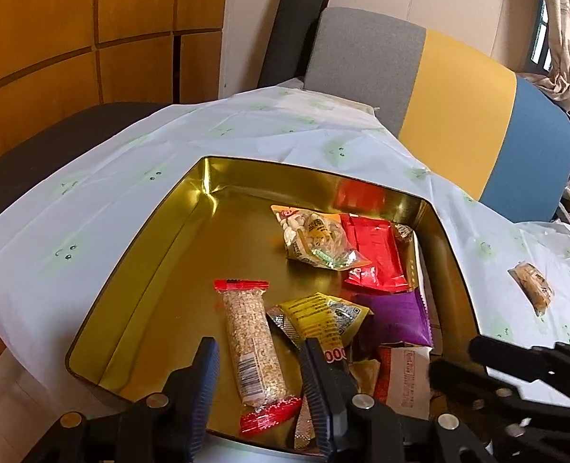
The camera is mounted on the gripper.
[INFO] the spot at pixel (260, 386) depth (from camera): 6.3 in
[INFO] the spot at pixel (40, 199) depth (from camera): 11.8 in
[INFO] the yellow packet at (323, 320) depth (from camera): 7.6 in
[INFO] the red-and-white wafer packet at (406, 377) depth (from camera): 6.7 in
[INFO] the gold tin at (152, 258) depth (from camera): 9.4 in
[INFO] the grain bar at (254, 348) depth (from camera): 7.1 in
